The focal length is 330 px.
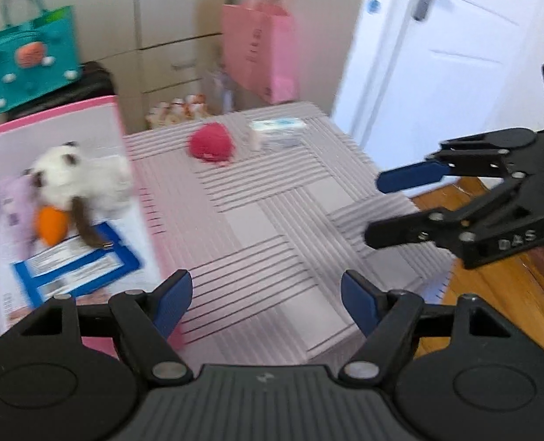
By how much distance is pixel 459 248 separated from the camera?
0.485ft

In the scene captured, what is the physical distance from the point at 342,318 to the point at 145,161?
33.2 cm

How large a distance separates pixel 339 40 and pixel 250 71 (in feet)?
1.106

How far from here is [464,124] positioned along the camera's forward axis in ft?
3.751

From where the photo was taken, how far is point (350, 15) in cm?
61.6

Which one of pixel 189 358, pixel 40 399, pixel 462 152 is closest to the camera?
pixel 40 399

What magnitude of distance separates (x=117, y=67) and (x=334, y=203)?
96.2 cm

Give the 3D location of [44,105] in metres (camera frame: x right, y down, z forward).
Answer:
(-0.630, -0.309, 0.704)

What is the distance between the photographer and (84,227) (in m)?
0.299

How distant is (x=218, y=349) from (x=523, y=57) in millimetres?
1524

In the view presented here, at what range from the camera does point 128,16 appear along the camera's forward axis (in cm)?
84.9

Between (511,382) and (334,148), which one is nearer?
(511,382)

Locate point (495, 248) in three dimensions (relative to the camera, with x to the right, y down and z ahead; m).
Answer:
(0.113, 0.016, 0.137)

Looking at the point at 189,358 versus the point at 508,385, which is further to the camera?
the point at 189,358

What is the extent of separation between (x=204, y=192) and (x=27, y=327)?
0.361 metres

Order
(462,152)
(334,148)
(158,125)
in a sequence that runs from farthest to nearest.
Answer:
(158,125) → (334,148) → (462,152)

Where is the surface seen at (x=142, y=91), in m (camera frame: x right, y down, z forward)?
(-0.491, -0.484, 1.108)

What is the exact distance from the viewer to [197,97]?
1229 millimetres

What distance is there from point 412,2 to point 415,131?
496 millimetres

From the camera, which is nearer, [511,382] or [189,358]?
[511,382]

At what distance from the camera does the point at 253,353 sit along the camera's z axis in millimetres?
299

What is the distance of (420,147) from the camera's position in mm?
1113

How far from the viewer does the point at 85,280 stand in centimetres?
28.4
